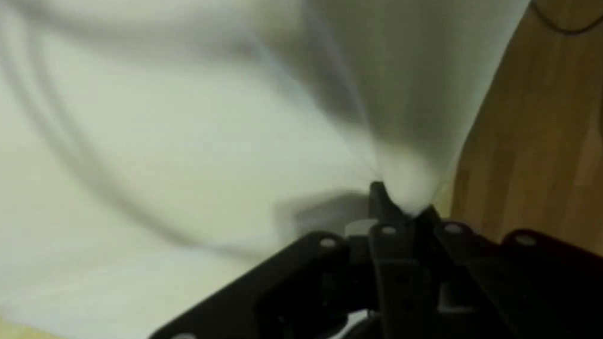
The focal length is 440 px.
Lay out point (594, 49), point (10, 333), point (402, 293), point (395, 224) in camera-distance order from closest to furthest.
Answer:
1. point (402, 293)
2. point (395, 224)
3. point (10, 333)
4. point (594, 49)

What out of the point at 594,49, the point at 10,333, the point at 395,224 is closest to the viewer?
the point at 395,224

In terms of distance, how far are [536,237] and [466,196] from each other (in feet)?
4.11

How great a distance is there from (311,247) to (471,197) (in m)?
1.28

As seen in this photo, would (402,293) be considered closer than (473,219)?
Yes

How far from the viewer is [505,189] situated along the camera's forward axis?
1270mm

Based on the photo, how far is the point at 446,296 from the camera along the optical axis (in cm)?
11.5

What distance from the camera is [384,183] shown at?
161mm

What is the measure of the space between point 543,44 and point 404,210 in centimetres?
120.8

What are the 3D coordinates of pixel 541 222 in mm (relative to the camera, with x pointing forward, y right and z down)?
(1294, 721, 159)

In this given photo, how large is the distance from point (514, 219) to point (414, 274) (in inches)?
53.35

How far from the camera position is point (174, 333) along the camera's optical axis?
8.9 cm

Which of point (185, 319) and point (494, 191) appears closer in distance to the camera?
point (185, 319)

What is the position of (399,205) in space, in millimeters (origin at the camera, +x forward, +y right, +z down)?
(145, 33, 12)

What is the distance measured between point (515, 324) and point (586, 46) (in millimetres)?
1297

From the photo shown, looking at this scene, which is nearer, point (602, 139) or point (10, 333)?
point (10, 333)

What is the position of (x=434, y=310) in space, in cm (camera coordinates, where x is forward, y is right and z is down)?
(8.8, 2.7, 2.8)

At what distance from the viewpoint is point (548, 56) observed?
44.78 inches

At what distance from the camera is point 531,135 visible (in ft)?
3.98

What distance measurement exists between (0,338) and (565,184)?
1.33 metres

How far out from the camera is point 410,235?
0.13m

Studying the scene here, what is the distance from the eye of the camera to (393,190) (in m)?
0.15

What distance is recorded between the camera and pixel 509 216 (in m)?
1.30
